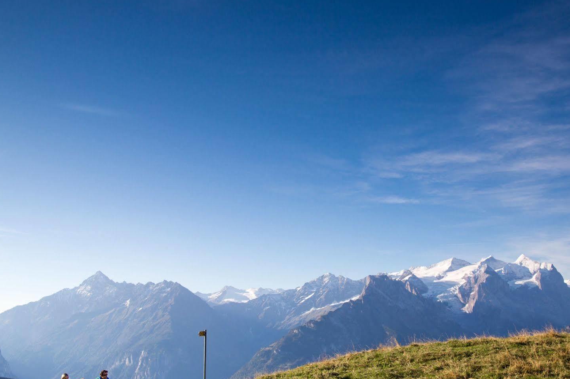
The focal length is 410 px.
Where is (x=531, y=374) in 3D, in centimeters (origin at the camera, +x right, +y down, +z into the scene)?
(1216, 919, 1850)

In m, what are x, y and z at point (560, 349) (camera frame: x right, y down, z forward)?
(15.31, 8.94, 20.82)

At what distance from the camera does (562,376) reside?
17591mm

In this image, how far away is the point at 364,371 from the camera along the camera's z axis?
24.1 meters

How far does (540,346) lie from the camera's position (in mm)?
22079

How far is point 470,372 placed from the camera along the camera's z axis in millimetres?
20035

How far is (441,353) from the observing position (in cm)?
2443

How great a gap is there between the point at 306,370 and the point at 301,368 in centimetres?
144

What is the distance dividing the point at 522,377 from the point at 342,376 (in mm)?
10139

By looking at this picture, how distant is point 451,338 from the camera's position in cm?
3102

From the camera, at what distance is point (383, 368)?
23.9m

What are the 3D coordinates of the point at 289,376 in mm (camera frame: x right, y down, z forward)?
(358, 13230, 27689)

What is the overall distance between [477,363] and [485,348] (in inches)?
131

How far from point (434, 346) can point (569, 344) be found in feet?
27.5

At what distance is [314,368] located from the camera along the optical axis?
27745 millimetres

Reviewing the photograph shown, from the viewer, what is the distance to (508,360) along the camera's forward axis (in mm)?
20586

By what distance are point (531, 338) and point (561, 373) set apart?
686 centimetres
